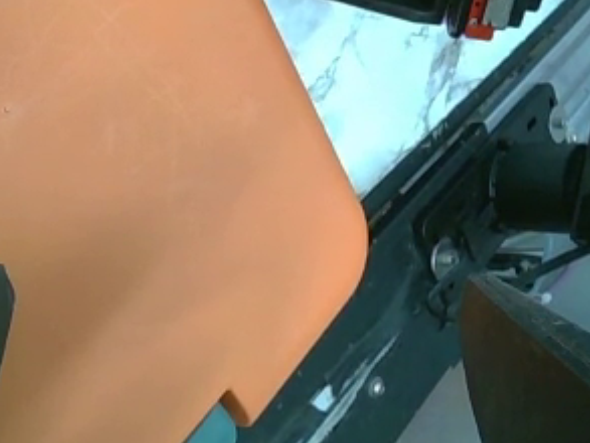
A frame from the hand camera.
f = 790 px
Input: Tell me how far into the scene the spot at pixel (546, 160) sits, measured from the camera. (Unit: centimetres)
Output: The depth is 53.1 cm.
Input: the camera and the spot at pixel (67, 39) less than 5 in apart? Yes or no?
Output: no
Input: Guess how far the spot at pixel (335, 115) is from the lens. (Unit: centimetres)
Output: I'd estimate 45.2 cm.
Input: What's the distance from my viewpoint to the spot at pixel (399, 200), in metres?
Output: Looks like 0.501 m.
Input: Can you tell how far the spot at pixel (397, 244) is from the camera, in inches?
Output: I'd say 19.6 in.
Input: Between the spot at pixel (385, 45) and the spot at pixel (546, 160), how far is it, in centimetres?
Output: My estimate is 14.0 cm.
